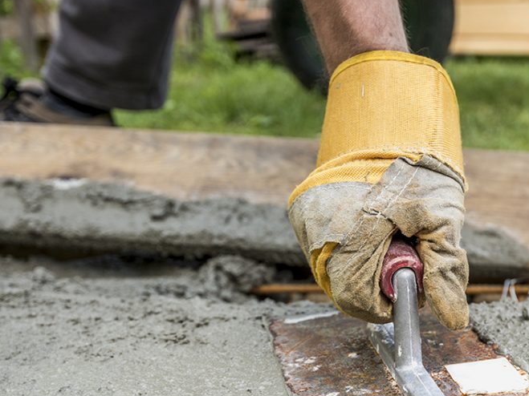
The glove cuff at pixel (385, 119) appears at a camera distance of 81.8 centimeters.
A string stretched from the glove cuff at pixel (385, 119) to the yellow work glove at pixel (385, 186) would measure 5.4 centimeters.
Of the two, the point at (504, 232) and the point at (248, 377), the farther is the point at (504, 232).
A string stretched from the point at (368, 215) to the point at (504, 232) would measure 29.5 centimeters.
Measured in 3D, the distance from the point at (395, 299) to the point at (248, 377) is 12.1 centimeters.
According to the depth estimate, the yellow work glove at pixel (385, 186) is 79.4 centimeters from the camera.
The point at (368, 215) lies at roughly 78.6 centimeters from the camera.
